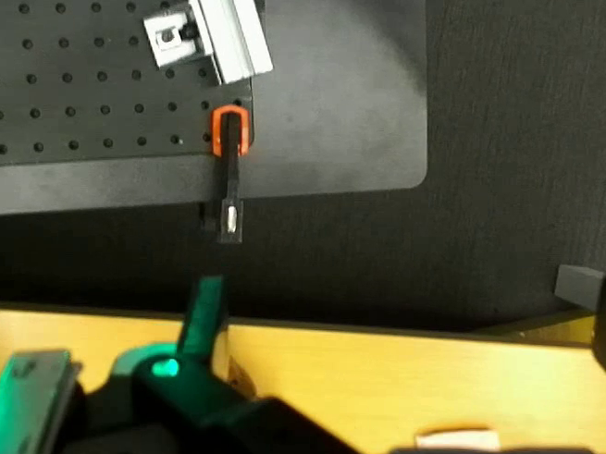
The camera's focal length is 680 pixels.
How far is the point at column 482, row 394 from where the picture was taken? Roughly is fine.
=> 739 mm, roughly.
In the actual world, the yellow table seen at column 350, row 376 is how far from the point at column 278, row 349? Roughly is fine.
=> Roughly 83 mm in a straight line.
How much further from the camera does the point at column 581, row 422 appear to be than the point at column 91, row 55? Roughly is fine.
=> Around 267 mm deeper.
